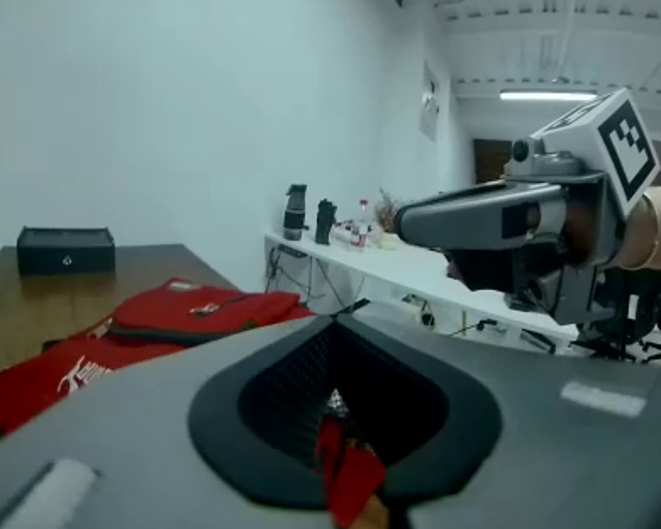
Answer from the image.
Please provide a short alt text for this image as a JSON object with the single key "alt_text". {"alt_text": "Wrist-camera view of a room with a red bag on a brown table, a white table against the wall, and a grey gripper device with a fiducial marker."}
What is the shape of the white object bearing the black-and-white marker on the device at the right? A cube-like block
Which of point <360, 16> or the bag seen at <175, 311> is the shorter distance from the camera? The bag seen at <175, 311>.
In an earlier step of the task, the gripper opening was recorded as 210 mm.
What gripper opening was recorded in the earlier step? The gripper opening was recorded as 210 mm.
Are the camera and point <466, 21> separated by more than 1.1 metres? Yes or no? Yes.
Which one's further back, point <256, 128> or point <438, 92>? Point <438, 92>.
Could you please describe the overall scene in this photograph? The photograph shows an indoor room with white walls, viewed from a camera mounted on a gripper. A red bag and a black box rest on a brown table at the left, while a long white table holding bottles and other items stands along the wall. At the right, a grey device carrying a black-and-white marker extends into view.
